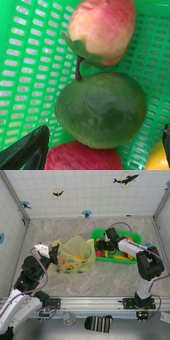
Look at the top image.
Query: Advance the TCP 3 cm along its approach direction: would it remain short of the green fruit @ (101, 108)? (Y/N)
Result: N
